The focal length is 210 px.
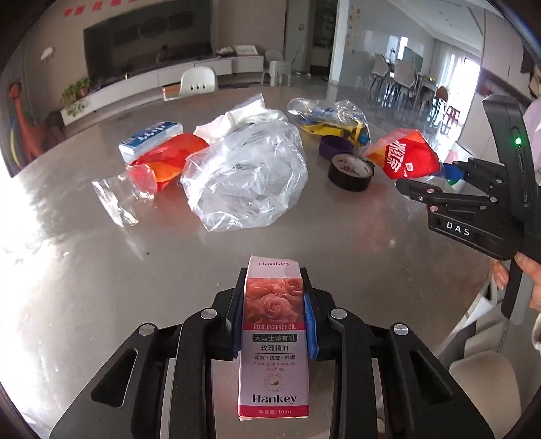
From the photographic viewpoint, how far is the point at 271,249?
0.512 feet

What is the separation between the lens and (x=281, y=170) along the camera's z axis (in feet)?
0.449

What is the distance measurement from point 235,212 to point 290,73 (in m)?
3.186

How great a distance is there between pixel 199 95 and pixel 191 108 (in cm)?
13.3

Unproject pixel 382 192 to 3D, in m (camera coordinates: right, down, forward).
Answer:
(0.128, -0.039, 0.214)

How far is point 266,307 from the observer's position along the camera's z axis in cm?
9.1

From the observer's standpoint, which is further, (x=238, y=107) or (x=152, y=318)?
(x=238, y=107)

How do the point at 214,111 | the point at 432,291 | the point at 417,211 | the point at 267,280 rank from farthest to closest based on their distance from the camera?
the point at 214,111, the point at 417,211, the point at 432,291, the point at 267,280

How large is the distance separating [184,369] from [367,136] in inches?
12.45

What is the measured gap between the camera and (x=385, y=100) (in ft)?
9.413

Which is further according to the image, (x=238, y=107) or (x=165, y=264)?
(x=238, y=107)

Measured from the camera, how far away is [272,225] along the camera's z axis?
0.172 metres

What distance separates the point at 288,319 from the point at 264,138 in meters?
0.114

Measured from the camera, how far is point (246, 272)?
0.110m

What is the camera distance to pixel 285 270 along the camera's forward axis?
0.365ft

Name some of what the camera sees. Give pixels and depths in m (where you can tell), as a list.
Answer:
- purple lid (335, 147)
- crumpled clear plastic bag (243, 179)
- red label (162, 165): 0.155 m
- grey table (101, 270): 0.128 m
- pink carton (273, 338): 0.081 m
- black tape roll (350, 172)

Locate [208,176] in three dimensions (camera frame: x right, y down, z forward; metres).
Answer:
(-0.042, -0.034, 0.132)

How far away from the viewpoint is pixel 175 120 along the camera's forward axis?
0.341 metres
